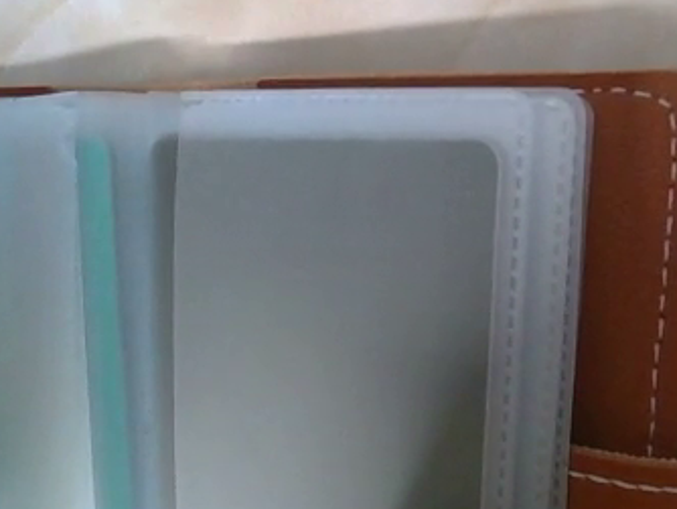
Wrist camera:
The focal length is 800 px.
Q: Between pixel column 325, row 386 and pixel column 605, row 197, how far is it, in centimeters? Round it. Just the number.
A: 4
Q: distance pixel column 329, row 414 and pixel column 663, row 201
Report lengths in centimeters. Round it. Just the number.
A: 5
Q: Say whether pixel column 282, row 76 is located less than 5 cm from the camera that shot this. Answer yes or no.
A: no
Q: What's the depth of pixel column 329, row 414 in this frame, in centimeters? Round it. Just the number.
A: 10
